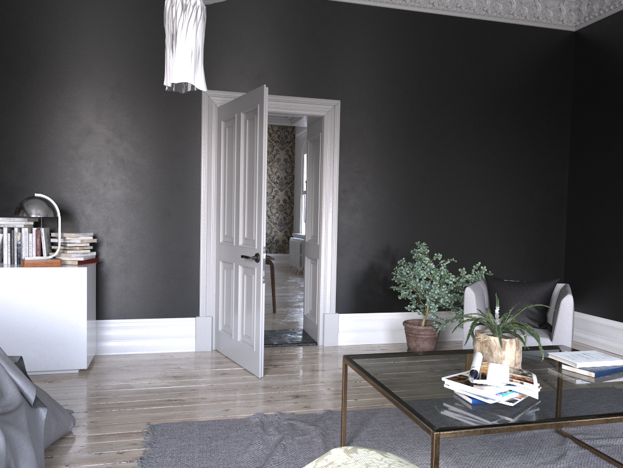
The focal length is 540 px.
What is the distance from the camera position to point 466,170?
595 cm

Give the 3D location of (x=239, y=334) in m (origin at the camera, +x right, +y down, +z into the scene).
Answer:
(-0.64, 0.80, 4.81)

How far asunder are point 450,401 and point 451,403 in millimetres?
23

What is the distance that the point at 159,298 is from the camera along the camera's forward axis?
5.19 m

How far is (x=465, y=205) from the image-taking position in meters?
5.96

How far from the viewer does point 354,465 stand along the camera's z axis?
0.82 metres

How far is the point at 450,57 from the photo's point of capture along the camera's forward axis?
5824mm

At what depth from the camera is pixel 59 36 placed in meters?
4.86

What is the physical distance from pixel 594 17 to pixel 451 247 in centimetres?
294

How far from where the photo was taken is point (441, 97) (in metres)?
5.82

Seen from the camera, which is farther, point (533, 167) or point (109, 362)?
point (533, 167)

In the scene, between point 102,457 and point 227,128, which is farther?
point 227,128

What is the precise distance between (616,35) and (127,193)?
17.1 feet

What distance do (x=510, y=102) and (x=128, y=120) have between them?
4085mm

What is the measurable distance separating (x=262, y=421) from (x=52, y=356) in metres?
2.02

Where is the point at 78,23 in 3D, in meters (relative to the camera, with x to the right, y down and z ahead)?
(-2.11, -2.00, 4.89)

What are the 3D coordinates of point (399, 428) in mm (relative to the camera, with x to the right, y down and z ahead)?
(557, 1163, 3417)

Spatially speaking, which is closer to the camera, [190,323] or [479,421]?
[479,421]

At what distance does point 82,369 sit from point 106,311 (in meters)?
0.66

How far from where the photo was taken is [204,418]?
3531mm

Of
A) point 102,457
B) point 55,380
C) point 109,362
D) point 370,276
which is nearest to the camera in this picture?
point 102,457

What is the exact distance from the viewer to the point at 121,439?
3183 mm

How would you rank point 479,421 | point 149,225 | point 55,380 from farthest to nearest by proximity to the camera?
point 149,225
point 55,380
point 479,421
